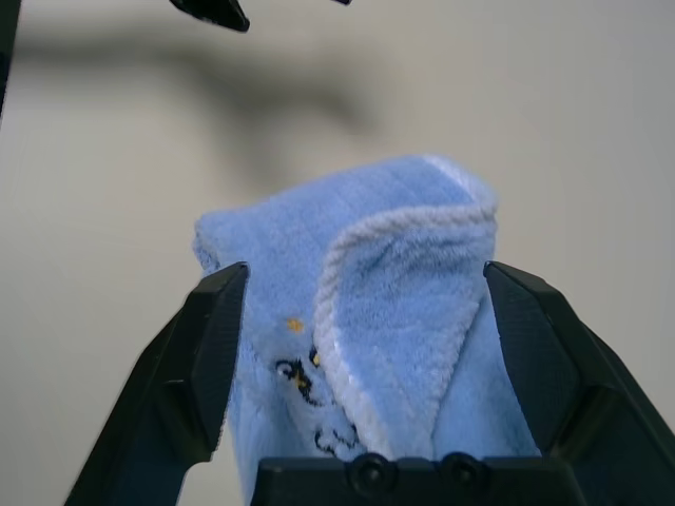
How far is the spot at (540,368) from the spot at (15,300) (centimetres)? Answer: ~22.0 centimeters
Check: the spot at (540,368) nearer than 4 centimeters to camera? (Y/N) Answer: N
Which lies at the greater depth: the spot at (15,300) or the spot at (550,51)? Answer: the spot at (550,51)
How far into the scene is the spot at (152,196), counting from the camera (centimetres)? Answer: ~23.4 centimeters
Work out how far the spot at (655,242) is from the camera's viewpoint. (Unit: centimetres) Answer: ~22.6 centimeters
